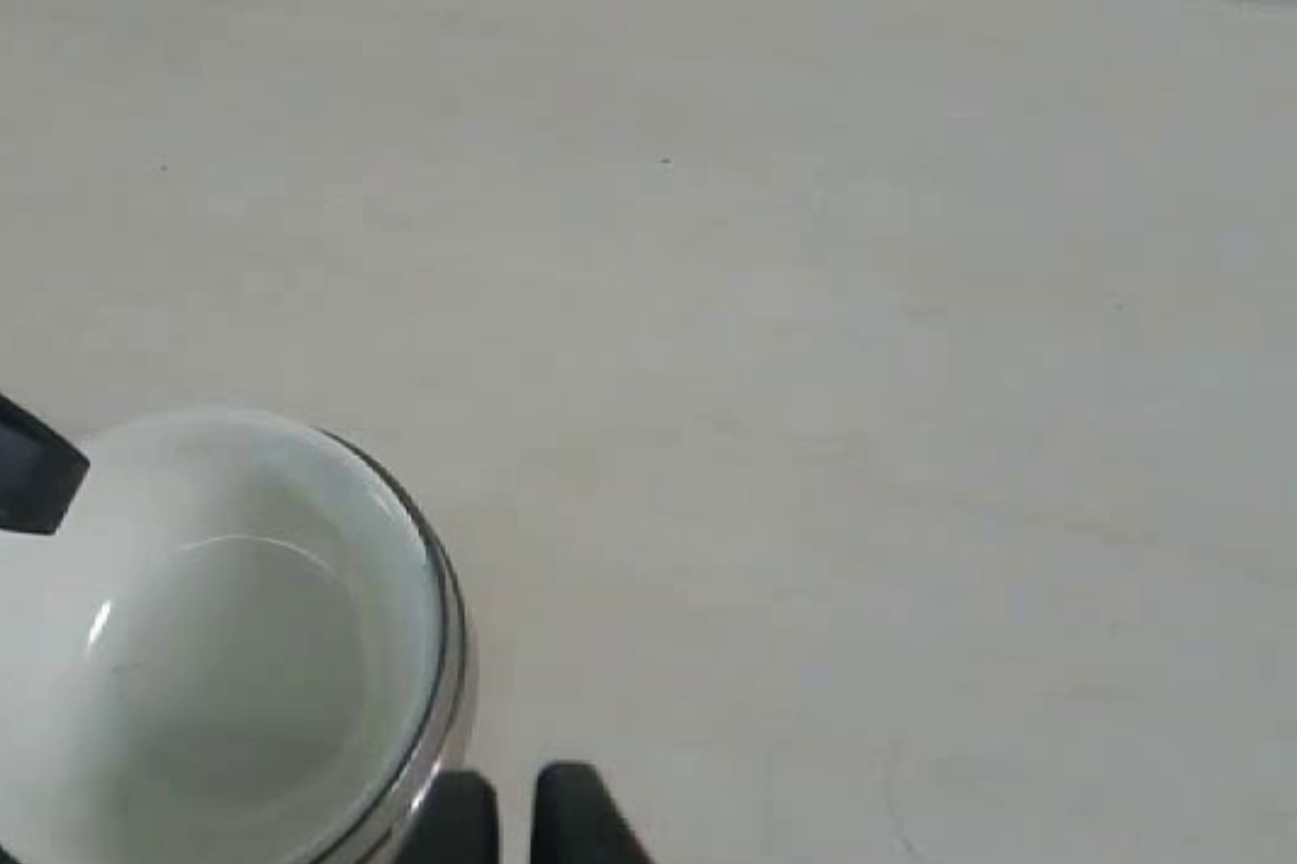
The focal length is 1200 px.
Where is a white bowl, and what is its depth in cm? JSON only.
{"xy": [191, 682], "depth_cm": 37.1}
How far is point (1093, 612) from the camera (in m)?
0.36
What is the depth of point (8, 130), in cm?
54.6
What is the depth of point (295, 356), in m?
0.46
